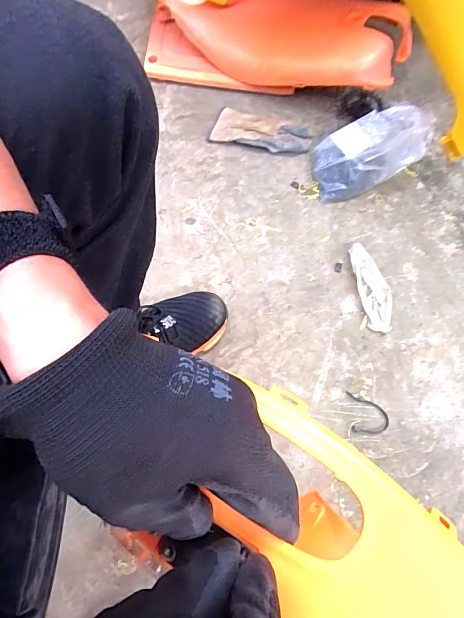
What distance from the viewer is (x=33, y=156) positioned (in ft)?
0.702

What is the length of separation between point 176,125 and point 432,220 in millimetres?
550

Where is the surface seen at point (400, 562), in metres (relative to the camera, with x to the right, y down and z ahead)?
(0.080, 0.120, 0.178)

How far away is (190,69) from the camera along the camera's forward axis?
0.815m

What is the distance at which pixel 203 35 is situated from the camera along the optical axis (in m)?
0.790

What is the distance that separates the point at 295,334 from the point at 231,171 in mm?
357

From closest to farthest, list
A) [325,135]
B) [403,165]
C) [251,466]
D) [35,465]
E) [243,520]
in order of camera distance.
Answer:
1. [251,466]
2. [243,520]
3. [35,465]
4. [403,165]
5. [325,135]

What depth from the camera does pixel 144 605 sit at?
16.3cm

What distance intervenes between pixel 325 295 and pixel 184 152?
0.410 m

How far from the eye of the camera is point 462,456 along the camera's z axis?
574 millimetres

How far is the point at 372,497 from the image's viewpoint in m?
0.187

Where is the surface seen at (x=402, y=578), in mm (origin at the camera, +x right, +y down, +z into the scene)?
(79, 126, 176)

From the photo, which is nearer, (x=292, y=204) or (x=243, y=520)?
(x=243, y=520)

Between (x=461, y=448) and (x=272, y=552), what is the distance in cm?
52.1

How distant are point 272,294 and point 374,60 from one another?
1.569 feet

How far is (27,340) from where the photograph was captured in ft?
0.449

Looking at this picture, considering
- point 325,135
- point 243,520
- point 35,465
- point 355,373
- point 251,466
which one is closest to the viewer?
point 251,466

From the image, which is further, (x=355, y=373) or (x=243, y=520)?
(x=355, y=373)

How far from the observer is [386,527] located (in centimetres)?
18.3

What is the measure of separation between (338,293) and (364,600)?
532mm

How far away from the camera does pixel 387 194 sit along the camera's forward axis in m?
0.745

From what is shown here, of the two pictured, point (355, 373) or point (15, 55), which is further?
point (355, 373)

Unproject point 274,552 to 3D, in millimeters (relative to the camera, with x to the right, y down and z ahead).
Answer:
(21, 120, 187)
